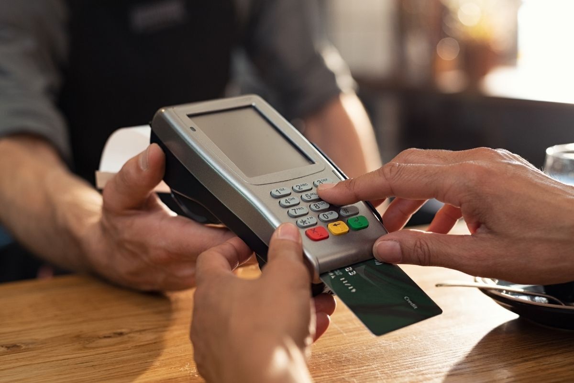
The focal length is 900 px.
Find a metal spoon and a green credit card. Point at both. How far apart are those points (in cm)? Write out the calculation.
Metal spoon: at (496, 287), depth ≈ 58.5 cm
Green credit card: at (380, 295), depth ≈ 52.4 cm
Offset across the image ≈ 8.2 cm
Depth offset = 58.5 - 52.4 = 6.1 cm
Distance = √(offset across the image² + depth offset²) = √(8.2² + 6.1²) = 10.2 cm
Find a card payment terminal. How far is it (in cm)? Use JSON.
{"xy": [259, 180], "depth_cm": 58.3}
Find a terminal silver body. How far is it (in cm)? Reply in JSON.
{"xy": [261, 186], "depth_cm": 57.8}
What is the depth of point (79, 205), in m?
0.781
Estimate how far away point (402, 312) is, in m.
0.514
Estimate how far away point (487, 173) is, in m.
0.546
